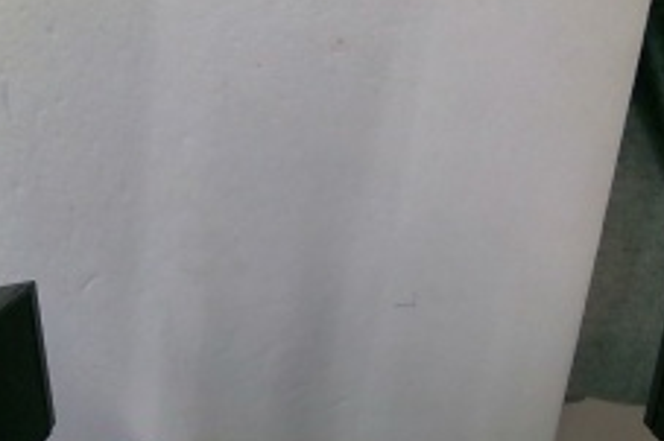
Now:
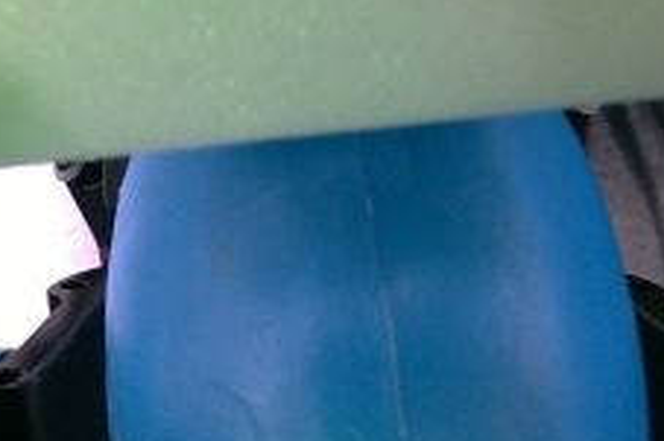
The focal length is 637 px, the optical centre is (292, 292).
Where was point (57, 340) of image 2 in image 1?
on the gripper
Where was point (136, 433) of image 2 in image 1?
moved
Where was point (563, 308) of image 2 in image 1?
moved
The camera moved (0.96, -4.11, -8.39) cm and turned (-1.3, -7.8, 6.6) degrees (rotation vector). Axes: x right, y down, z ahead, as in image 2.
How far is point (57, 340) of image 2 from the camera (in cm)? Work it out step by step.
Match in image 1: it moves with the camera, so can't triangulate
Depth by eye ~ 8.0 cm
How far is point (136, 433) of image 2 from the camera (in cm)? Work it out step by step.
Match in image 1: it moved, so can't triangulate
Depth by eye ~ 6.8 cm
